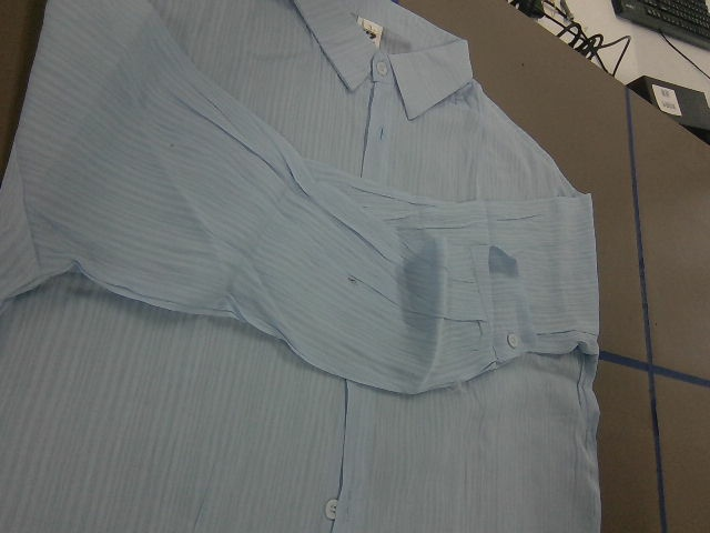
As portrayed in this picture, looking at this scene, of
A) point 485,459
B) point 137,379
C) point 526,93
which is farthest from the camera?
point 526,93

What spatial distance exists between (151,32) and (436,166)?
0.858 feet

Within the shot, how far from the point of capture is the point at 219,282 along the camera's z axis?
0.338 metres

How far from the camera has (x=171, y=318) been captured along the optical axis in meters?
0.323

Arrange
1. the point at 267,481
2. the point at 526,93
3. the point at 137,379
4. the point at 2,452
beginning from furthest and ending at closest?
the point at 526,93 → the point at 267,481 → the point at 137,379 → the point at 2,452

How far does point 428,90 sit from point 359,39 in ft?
0.269

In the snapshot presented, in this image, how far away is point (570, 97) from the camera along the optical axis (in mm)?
648

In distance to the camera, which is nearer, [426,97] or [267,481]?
[267,481]

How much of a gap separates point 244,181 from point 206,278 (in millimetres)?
80

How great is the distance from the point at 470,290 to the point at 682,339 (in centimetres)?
37.3

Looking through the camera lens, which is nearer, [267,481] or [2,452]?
[2,452]

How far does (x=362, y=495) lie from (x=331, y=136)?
0.279m

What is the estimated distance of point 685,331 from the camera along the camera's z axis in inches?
26.19

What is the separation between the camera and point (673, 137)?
30.85 inches

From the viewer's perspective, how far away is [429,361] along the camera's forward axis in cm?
40.6

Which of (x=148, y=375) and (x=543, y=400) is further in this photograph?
(x=543, y=400)

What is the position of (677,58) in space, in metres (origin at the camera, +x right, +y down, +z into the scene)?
(0.705, -0.463, 1.124)

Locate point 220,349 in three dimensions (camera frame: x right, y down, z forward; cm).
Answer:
(-8.8, 5.2, 33.6)

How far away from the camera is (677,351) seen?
0.643 meters

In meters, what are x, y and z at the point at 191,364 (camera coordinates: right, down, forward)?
(-0.103, 0.060, 0.324)

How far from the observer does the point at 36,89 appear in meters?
0.312

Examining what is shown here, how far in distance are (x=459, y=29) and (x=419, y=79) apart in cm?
10.7

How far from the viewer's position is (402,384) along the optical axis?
0.402 m
